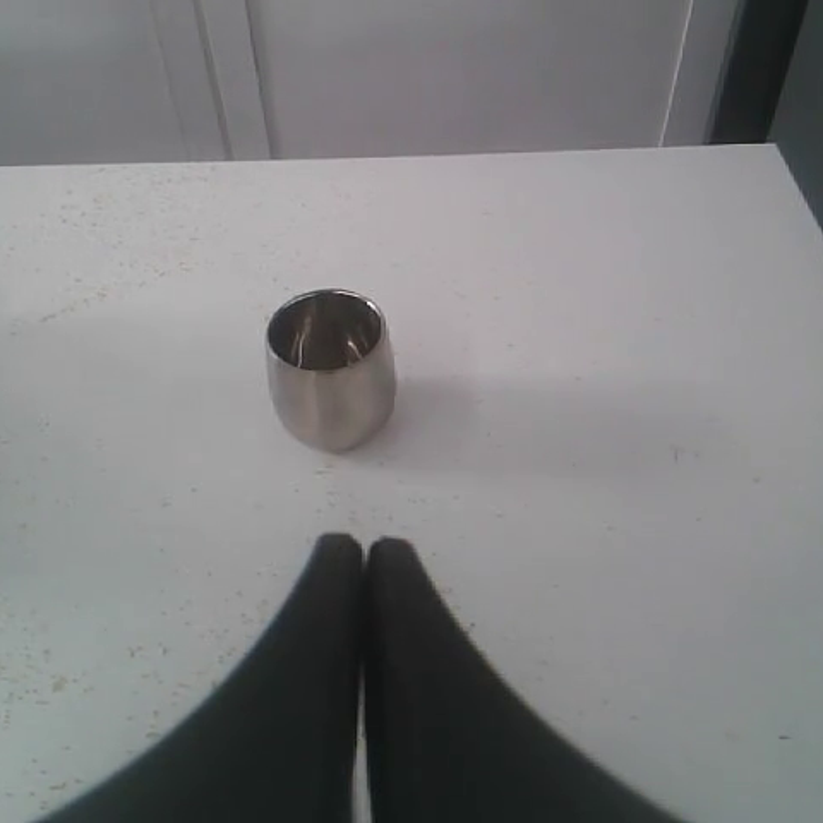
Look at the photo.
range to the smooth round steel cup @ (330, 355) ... 50.5 centimeters
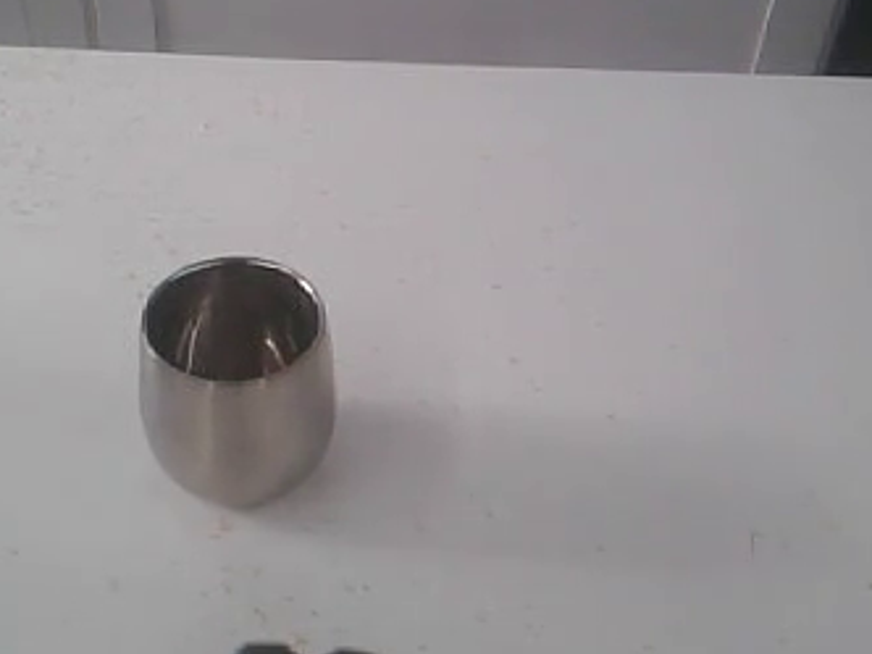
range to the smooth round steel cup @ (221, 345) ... 50.0 centimeters
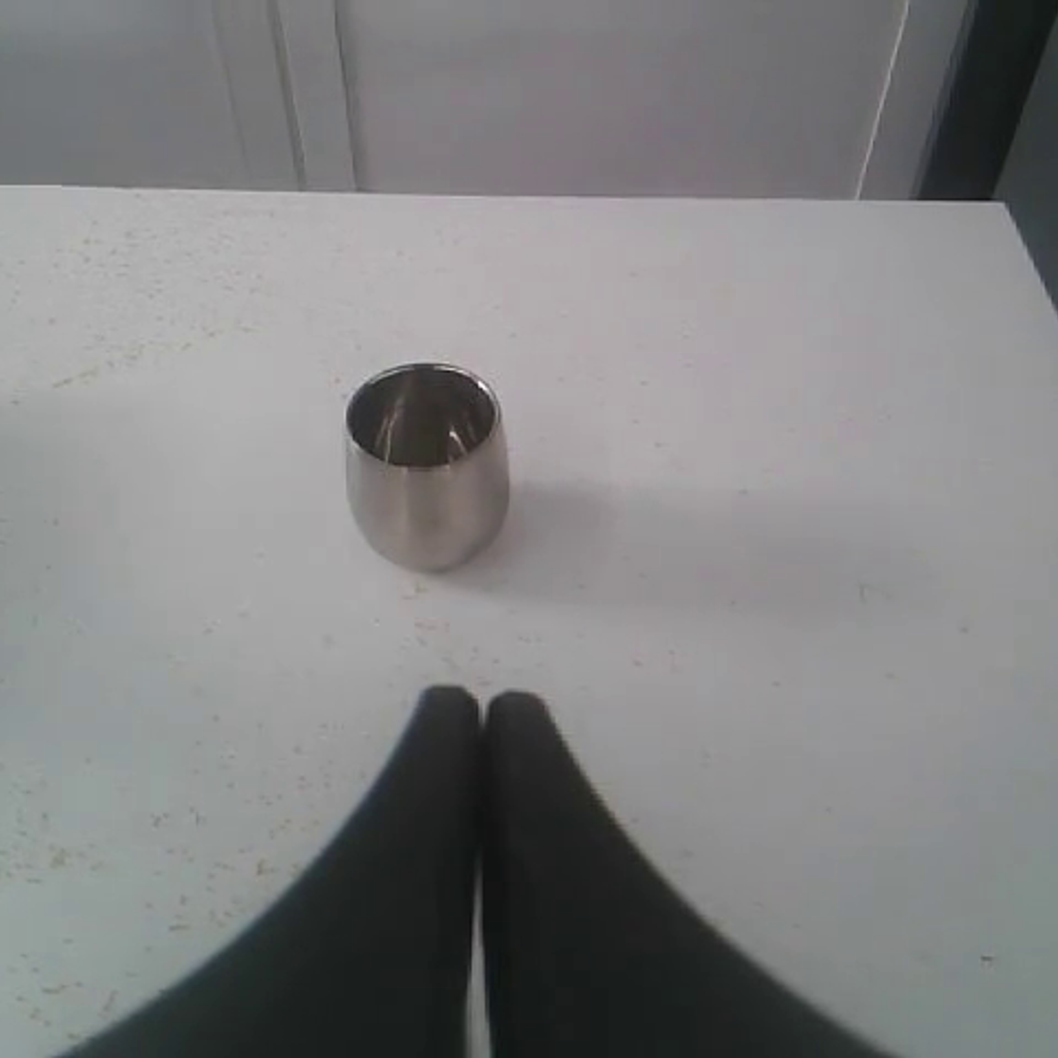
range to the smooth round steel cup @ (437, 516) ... 46.4 centimeters
